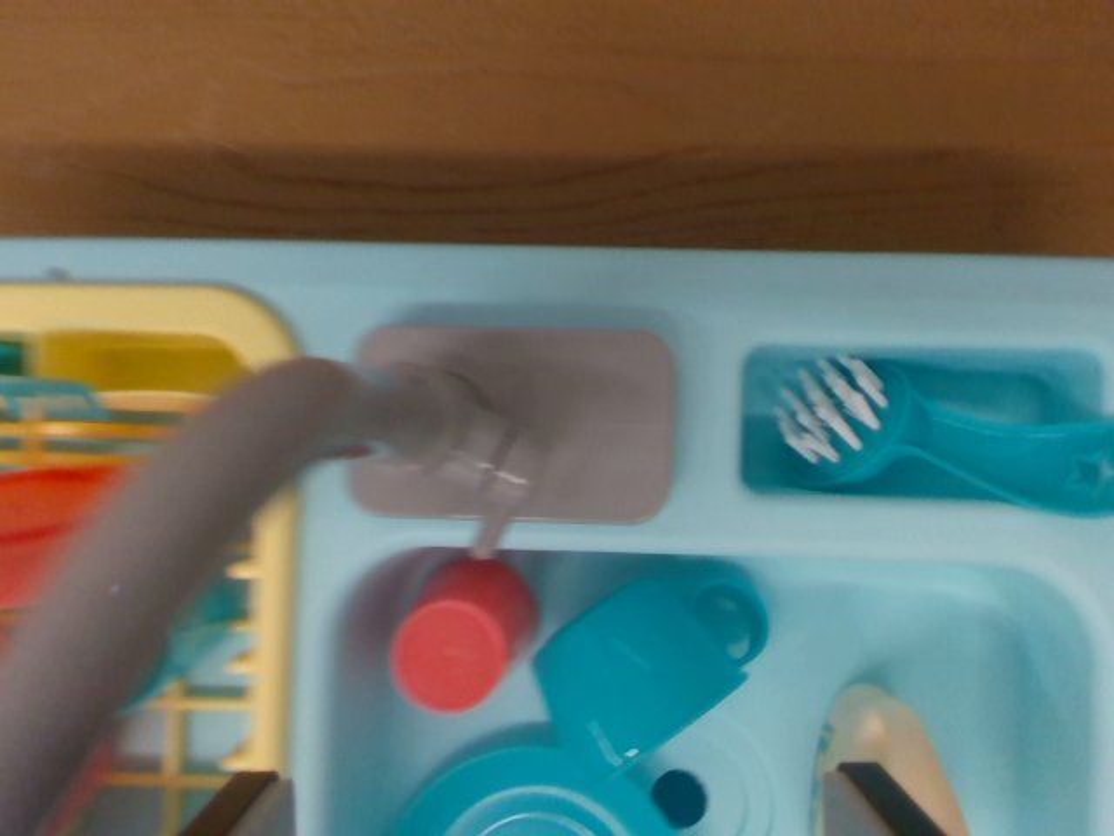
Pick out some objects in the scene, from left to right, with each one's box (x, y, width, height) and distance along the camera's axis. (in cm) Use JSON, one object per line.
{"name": "light blue toy sink", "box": [0, 240, 1114, 596], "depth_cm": 33.1}
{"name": "red plastic object", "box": [0, 467, 125, 143], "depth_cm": 27.3}
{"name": "yellow dish rack", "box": [0, 284, 298, 552], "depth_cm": 29.4}
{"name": "red plastic object", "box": [392, 559, 146, 153], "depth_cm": 28.9}
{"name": "blue plate", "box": [392, 745, 283, 91], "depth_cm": 33.1}
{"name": "blue toy mug", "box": [534, 573, 234, 207], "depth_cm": 29.8}
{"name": "blue scrub brush", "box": [776, 357, 338, 159], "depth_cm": 28.6}
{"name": "beige plastic object", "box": [818, 684, 150, 152], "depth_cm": 29.6}

